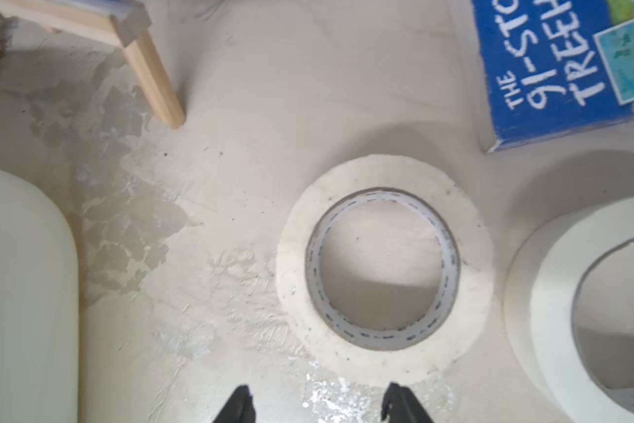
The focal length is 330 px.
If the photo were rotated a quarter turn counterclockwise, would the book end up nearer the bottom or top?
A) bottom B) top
B) top

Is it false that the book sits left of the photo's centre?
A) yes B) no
A) yes

